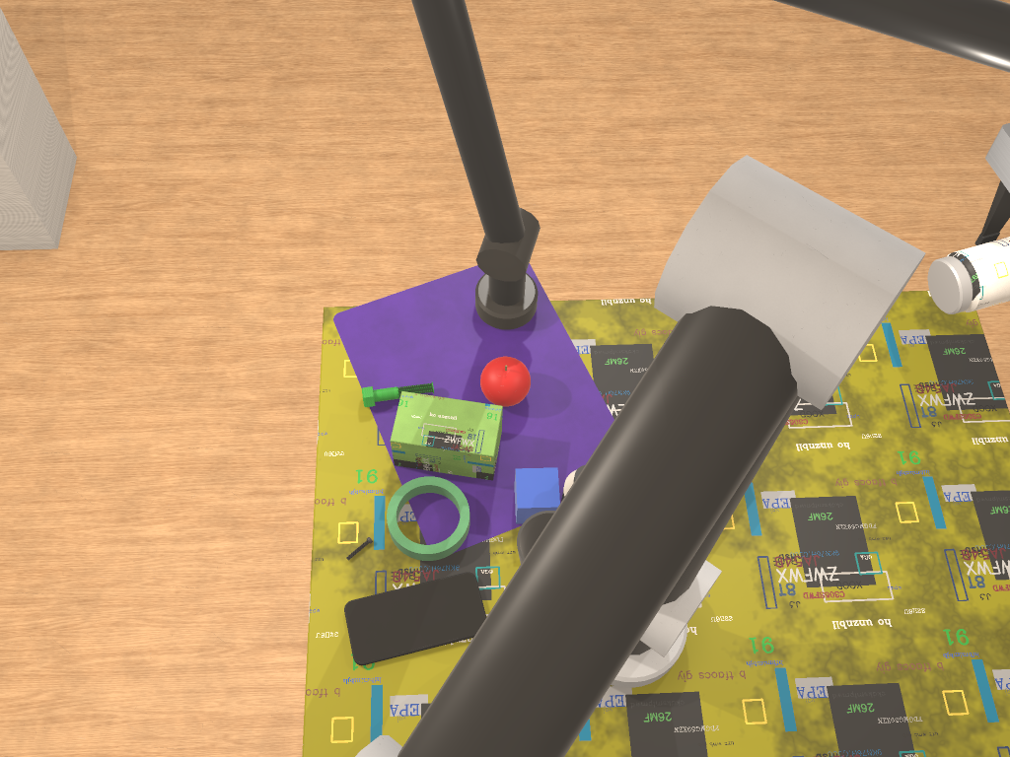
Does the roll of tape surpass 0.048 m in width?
yes

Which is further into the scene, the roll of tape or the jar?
the roll of tape

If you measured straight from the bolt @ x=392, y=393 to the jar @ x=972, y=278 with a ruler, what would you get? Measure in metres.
about 0.68 m

